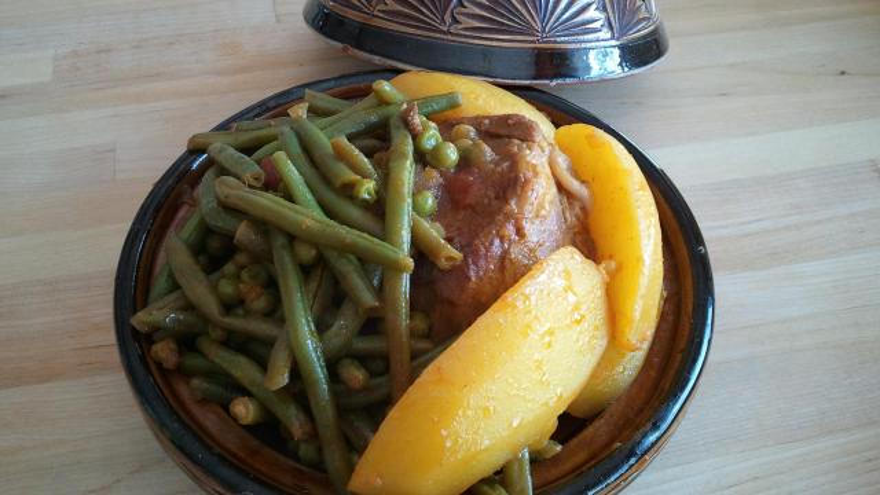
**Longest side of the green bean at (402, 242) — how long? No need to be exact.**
0.10 m

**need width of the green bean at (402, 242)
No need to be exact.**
0.01 m

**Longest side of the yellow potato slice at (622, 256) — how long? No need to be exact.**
0.09 m

